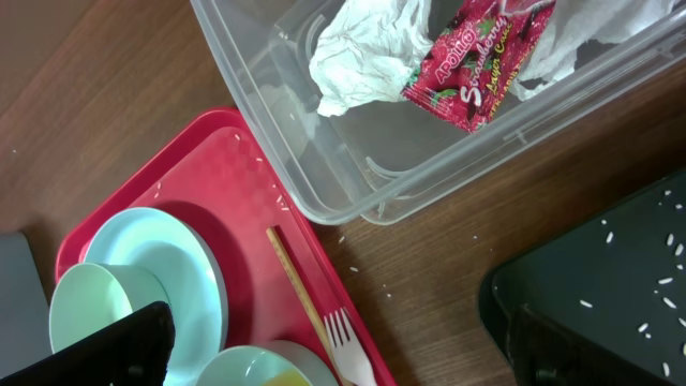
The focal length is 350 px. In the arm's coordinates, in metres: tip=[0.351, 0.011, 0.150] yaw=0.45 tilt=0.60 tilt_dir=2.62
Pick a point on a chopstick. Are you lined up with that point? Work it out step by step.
Chopstick: at (306, 300)
Going straight down, the gripper lands at: (422, 253)
Error right in the image ≈ -0.088 m
Error up in the image ≈ -0.041 m
Image right, in the arm's axes = (cos(yaw), sin(yaw)) = (cos(0.45), sin(0.45)) = (0.900, 0.435)
Image up, in the arm's axes = (-sin(yaw), cos(yaw)) = (-0.435, 0.900)
Move = error right · image right + error up · image up = -0.088 · (0.900, 0.435) + (-0.041) · (-0.435, 0.900) = (-0.061, -0.075) m
Goal = tip + move = (0.351, 0.011) + (-0.061, -0.075) = (0.290, -0.064) m
Distance to move = √((-0.061)² + (-0.075)²) = 0.097 m
Lined up (within 0.02 m)? 0.097 ≥ 0.02, so no
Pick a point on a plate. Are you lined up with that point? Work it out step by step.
Plate: at (144, 239)
Going straight down, the gripper lands at: (422, 253)
Error right in the image ≈ -0.267 m
Error up in the image ≈ -0.001 m
Image right, in the arm's axes = (cos(yaw), sin(yaw)) = (cos(0.45), sin(0.45)) = (0.900, 0.435)
Image up, in the arm's axes = (-sin(yaw), cos(yaw)) = (-0.435, 0.900)
Move = error right · image right + error up · image up = -0.267 · (0.900, 0.435) + (-0.001) · (-0.435, 0.900) = (-0.240, -0.117) m
Goal = tip + move = (0.351, 0.011) + (-0.240, -0.117) = (0.111, -0.106) m
Distance to move = √((-0.240)² + (-0.117)²) = 0.267 m
Lined up (within 0.02 m)? 0.267 ≥ 0.02, so no
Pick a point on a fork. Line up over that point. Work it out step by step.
Fork: at (351, 358)
Going straight down, the gripper lands at: (422, 253)
Error right in the image ≈ -0.049 m
Error up in the image ≈ -0.077 m
Image right, in the arm's axes = (cos(yaw), sin(yaw)) = (cos(0.45), sin(0.45)) = (0.900, 0.435)
Image up, in the arm's axes = (-sin(yaw), cos(yaw)) = (-0.435, 0.900)
Move = error right · image right + error up · image up = -0.049 · (0.900, 0.435) + (-0.077) · (-0.435, 0.900) = (-0.011, -0.091) m
Goal = tip + move = (0.351, 0.011) + (-0.011, -0.091) = (0.340, -0.080) m
Distance to move = √((-0.011)² + (-0.091)²) = 0.092 m
Already lined up (within 0.02 m)? 0.092 ≥ 0.02, so no
